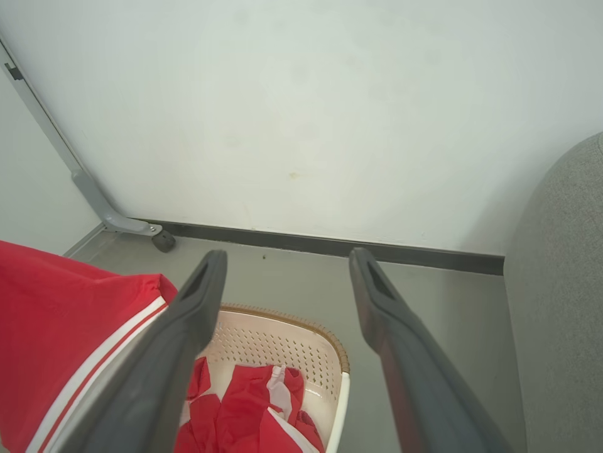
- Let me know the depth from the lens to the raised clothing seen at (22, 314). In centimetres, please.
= 25.2
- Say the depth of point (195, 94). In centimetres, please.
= 57.4
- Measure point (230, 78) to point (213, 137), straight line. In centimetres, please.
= 12.9
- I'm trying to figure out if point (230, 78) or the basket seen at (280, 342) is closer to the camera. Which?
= basket seen at (280, 342)
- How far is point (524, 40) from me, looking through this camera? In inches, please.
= 14.3
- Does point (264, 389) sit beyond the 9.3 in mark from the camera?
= Yes
